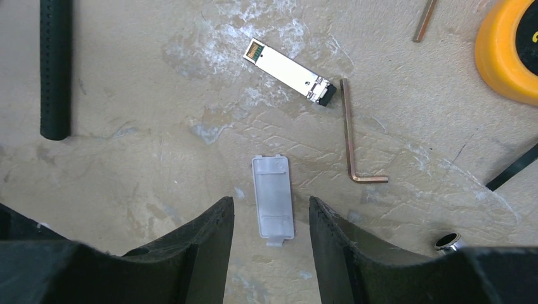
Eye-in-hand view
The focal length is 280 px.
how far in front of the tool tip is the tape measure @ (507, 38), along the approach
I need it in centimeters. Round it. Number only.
3

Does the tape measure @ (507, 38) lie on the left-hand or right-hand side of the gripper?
right

